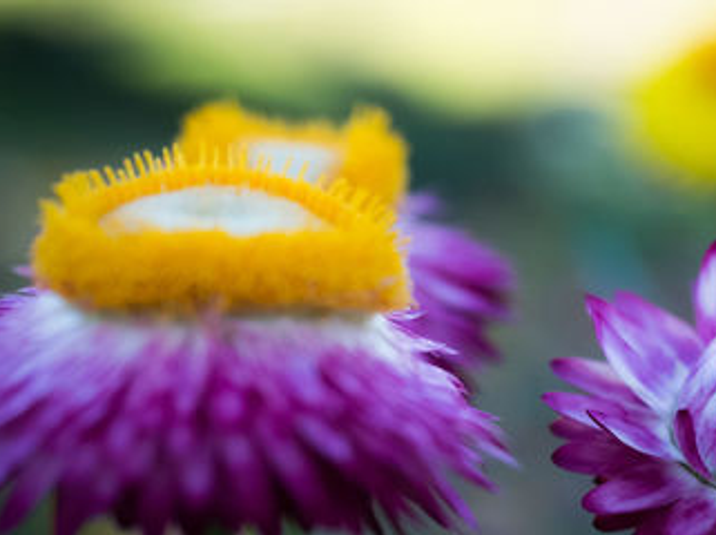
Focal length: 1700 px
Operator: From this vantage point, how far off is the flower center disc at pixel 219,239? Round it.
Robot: 0.12 meters
